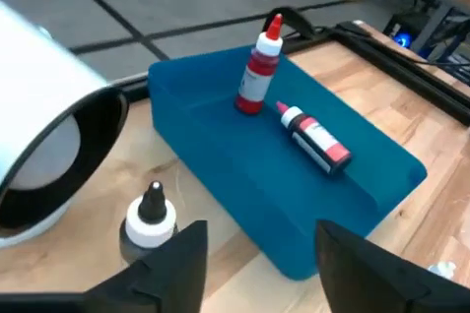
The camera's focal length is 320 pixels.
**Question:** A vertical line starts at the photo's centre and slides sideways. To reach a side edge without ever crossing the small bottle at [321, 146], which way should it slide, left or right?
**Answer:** Left

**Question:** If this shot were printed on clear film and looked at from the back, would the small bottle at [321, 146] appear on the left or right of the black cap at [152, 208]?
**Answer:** Left

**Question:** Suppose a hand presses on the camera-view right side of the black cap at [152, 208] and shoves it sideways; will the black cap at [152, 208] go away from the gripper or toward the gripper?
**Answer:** Away from the gripper

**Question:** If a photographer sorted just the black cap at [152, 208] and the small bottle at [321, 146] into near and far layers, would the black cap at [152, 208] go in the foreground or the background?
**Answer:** The foreground

